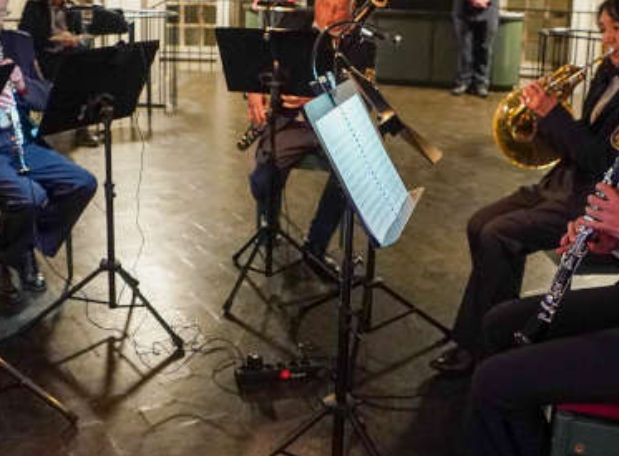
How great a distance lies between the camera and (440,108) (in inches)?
353

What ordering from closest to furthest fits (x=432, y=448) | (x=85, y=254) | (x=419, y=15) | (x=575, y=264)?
(x=575, y=264), (x=432, y=448), (x=85, y=254), (x=419, y=15)

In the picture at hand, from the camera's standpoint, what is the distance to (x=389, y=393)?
11.1ft

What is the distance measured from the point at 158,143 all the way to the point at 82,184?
10.7ft

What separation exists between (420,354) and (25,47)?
6.99 ft

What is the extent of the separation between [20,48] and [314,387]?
197 cm

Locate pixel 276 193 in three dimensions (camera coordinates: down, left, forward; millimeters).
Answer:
(-156, 150, 4360)

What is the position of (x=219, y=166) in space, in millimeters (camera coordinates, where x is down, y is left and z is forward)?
(-415, 607, 6566)

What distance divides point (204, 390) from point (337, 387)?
82 centimetres

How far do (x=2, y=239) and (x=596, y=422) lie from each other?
2609 mm

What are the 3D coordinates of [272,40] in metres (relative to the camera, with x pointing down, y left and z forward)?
(-0.72, 0.14, 3.73)

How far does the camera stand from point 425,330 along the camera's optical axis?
3.92m

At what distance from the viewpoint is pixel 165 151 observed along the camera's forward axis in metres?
7.01

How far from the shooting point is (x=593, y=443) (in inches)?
87.8

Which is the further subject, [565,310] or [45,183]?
[45,183]

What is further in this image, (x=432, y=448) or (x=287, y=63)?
(x=287, y=63)

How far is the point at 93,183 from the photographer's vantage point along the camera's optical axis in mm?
4122

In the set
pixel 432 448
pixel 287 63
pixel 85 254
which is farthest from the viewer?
pixel 85 254

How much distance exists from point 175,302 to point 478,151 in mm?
3687

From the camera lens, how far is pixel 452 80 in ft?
33.1

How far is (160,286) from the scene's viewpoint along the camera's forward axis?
14.1ft

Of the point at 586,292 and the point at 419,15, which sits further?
the point at 419,15

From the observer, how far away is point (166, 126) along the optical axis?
7.94 metres
